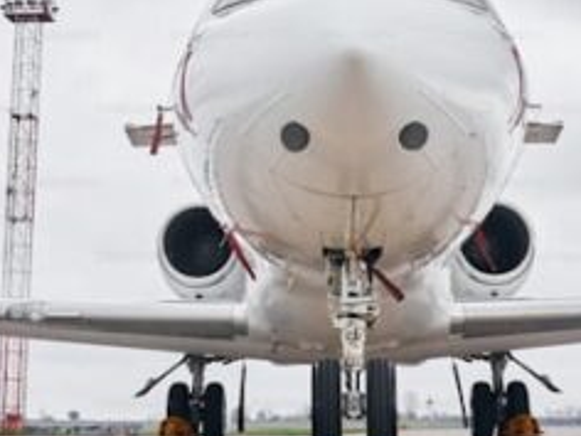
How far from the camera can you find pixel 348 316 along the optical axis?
7819 millimetres

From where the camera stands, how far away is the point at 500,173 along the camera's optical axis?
768 cm

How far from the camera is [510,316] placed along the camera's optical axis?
12.3m

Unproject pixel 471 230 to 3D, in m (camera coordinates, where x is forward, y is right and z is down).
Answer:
(8.46, 1.26, 0.09)

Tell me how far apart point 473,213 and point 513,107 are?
0.82 metres

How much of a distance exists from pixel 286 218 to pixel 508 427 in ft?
32.1

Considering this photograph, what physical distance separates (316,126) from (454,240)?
256cm

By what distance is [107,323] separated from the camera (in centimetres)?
1287

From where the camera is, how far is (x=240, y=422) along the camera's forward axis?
15106 millimetres

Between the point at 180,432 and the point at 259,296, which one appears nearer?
the point at 259,296

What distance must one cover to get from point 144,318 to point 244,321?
130cm

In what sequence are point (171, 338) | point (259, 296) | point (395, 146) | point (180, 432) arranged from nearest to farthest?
1. point (395, 146)
2. point (259, 296)
3. point (171, 338)
4. point (180, 432)

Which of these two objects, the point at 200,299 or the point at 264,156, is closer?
the point at 264,156

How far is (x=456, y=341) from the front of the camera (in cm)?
1251

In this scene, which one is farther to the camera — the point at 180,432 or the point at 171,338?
the point at 180,432

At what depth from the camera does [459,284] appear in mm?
13853

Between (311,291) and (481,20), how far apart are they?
3.70 m

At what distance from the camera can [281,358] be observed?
1362cm

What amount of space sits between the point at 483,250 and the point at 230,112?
782cm

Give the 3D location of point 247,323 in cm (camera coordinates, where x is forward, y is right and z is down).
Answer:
(1192, -41, 101)

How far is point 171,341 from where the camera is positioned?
13.6 m

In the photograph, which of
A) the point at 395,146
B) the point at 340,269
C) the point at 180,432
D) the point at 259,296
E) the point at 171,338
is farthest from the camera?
the point at 180,432

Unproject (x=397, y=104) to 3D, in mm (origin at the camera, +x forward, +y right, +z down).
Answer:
(6111, 538, -568)
